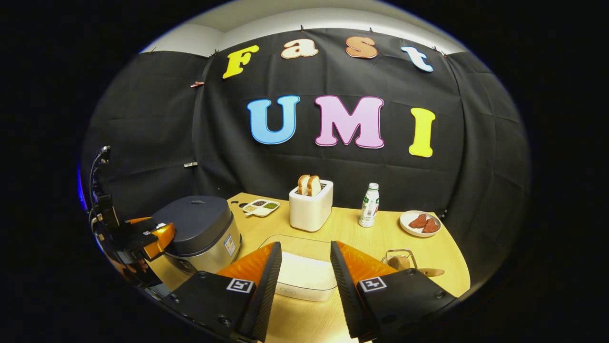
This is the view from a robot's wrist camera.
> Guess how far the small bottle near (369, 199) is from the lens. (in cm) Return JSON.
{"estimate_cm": 53.5}
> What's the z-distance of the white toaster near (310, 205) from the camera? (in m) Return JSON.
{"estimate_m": 0.520}
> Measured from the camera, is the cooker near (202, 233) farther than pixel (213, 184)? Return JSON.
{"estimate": false}
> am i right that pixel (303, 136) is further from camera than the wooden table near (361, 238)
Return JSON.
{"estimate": true}
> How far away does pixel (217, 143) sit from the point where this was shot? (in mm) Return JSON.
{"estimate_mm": 835}
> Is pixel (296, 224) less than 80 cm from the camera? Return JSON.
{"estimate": true}
